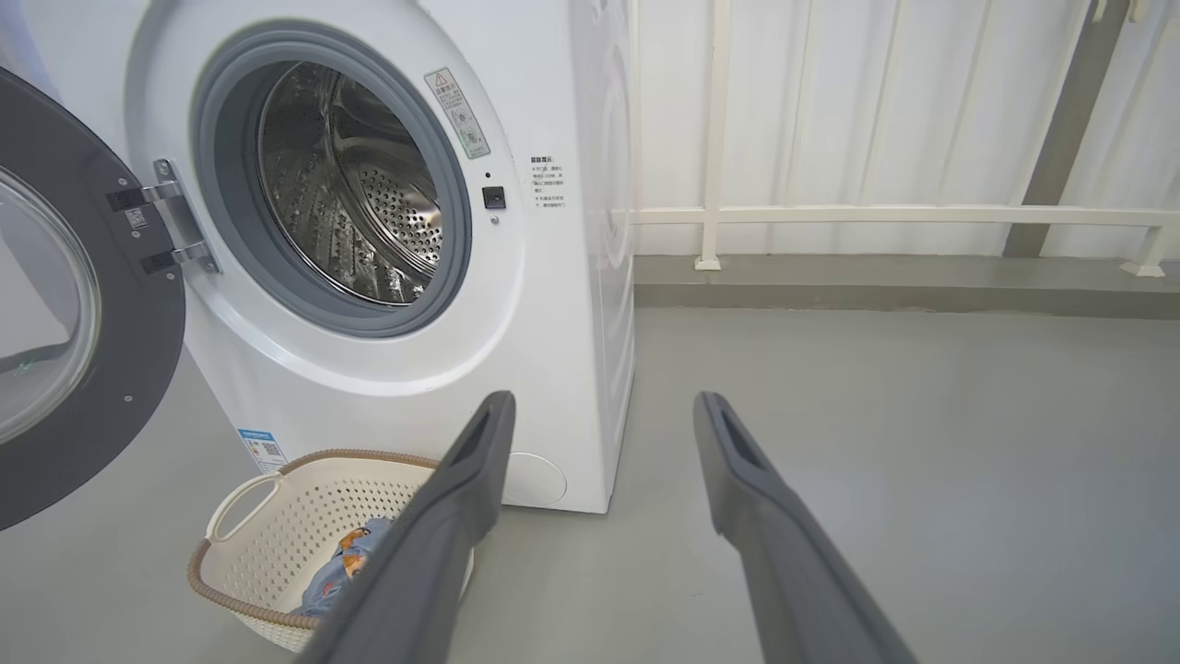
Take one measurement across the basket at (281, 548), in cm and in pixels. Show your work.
Actual size ≈ 21.6 cm
Edge pixels: (234, 613), (354, 450)
Apparent size = √((354 - 234)² + (613 - 450)²) = 202 px
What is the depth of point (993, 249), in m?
1.20
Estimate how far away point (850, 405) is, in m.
0.82
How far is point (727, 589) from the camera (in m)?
0.54
